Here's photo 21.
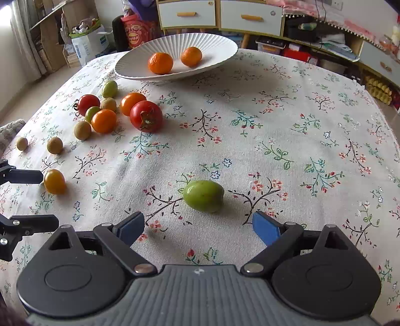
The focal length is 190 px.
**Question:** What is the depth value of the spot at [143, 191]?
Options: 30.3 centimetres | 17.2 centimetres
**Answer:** 17.2 centimetres

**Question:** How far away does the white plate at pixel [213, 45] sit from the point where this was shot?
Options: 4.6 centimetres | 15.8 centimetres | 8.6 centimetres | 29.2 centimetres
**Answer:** 29.2 centimetres

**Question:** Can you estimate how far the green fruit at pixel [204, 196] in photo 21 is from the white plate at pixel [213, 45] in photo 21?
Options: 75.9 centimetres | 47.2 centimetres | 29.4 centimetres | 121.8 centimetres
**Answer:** 29.4 centimetres

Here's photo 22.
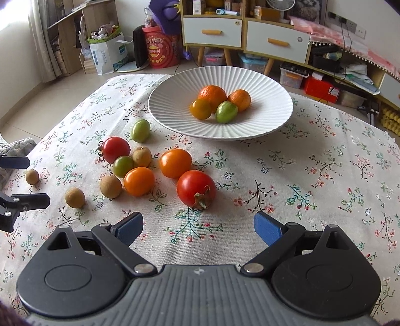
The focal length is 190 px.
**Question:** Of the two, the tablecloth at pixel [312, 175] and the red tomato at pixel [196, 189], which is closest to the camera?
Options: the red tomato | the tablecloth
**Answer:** the red tomato

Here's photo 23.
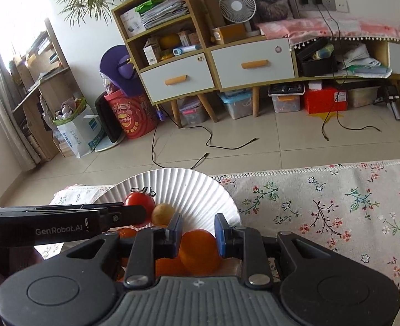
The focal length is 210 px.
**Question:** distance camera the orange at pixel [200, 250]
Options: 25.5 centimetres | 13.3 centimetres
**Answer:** 13.3 centimetres

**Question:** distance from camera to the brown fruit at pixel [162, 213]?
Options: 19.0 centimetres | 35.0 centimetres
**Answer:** 19.0 centimetres

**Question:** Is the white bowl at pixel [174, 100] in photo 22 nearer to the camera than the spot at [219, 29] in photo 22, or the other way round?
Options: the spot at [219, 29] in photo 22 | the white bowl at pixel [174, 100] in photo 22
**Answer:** the white bowl at pixel [174, 100] in photo 22

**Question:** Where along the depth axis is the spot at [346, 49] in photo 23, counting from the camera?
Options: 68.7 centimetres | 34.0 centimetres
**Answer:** 68.7 centimetres

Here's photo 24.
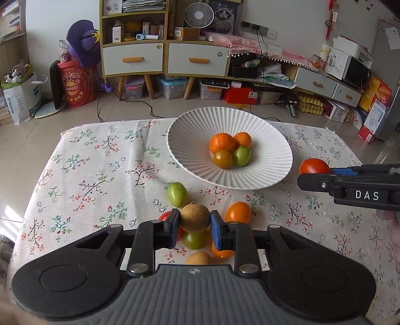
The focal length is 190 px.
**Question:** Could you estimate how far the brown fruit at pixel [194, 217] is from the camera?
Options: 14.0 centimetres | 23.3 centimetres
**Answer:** 14.0 centimetres

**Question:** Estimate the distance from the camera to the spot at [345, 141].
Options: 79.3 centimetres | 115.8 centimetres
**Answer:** 115.8 centimetres

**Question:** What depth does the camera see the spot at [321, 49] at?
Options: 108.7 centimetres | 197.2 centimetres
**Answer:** 108.7 centimetres

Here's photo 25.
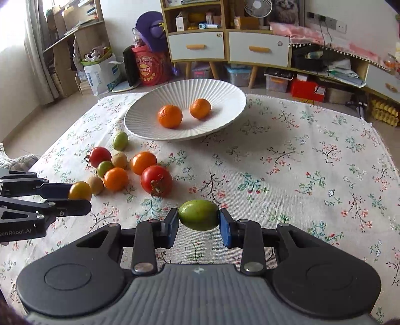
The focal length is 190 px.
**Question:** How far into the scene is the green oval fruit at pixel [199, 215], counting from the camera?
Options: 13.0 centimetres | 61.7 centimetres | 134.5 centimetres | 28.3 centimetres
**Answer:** 13.0 centimetres

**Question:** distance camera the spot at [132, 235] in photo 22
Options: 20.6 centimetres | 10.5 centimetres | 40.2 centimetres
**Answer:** 10.5 centimetres

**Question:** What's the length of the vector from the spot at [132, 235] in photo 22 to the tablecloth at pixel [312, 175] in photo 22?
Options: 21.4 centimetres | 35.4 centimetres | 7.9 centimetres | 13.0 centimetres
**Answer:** 21.4 centimetres

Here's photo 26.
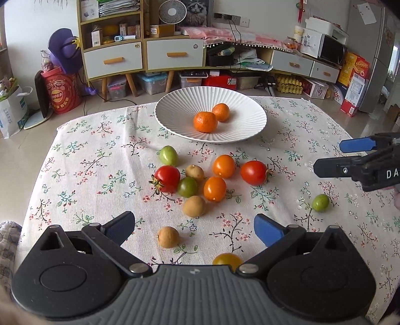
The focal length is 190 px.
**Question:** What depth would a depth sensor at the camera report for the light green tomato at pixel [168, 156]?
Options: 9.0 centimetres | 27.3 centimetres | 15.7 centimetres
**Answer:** 27.3 centimetres

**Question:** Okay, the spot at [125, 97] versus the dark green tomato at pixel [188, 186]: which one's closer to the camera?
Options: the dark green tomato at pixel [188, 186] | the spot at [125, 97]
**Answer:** the dark green tomato at pixel [188, 186]

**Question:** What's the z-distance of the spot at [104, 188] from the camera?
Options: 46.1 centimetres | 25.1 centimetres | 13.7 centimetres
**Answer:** 25.1 centimetres

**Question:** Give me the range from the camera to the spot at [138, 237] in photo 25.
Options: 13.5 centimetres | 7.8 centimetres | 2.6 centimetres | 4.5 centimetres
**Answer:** 7.8 centimetres

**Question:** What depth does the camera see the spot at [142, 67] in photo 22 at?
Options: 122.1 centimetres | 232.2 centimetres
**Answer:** 122.1 centimetres

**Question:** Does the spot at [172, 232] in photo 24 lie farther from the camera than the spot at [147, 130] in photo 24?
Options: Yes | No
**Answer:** No

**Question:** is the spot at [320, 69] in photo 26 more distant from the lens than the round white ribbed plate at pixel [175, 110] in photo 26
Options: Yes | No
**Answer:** Yes

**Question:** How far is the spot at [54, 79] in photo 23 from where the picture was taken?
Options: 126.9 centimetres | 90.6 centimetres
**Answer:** 126.9 centimetres

